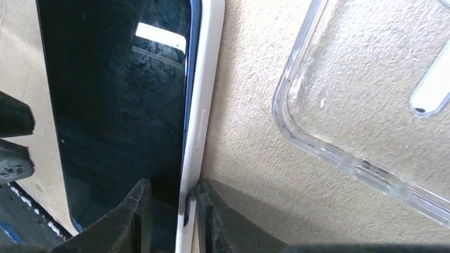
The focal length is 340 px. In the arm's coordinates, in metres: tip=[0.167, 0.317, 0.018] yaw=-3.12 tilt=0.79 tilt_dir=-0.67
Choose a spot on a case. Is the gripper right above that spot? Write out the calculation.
Case: at (387, 100)
Spot straight below the gripper: (174, 185)
Offset right in the image ~ 0.071 m
Offset up in the image ~ 0.049 m
Image right, in the arm's axes = (cos(yaw), sin(yaw)) = (cos(-3.12), sin(-3.12)) = (-1.000, -0.022)
Image up, in the arm's axes = (-sin(yaw), cos(yaw)) = (0.022, -1.000)
Move = offset right * image right + offset up * image up = 0.071 * (-1.000, -0.022) + 0.049 * (0.022, -1.000) = (-0.070, -0.051) m
Target = tip + move = (0.167, 0.317) + (-0.070, -0.051) = (0.097, 0.266) m
Distance to move = sqrt((-0.070)**2 + (-0.051)**2) = 0.087 m
Lined up (within 0.02 m)? 0.087 >= 0.02, so no
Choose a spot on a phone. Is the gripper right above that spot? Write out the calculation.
Phone: at (132, 14)
Spot straight below the gripper: (174, 185)
Offset right in the image ~ -0.010 m
Offset up in the image ~ 0.071 m
Image right, in the arm's axes = (cos(yaw), sin(yaw)) = (cos(-3.12), sin(-3.12)) = (-1.000, -0.022)
Image up, in the arm's axes = (-sin(yaw), cos(yaw)) = (0.022, -1.000)
Move = offset right * image right + offset up * image up = -0.010 * (-1.000, -0.022) + 0.071 * (0.022, -1.000) = (0.012, -0.071) m
Target = tip + move = (0.167, 0.317) + (0.012, -0.071) = (0.179, 0.246) m
Distance to move = sqrt(0.012**2 + (-0.071)**2) = 0.072 m
Lined up (within 0.02 m)? 0.072 >= 0.02, so no
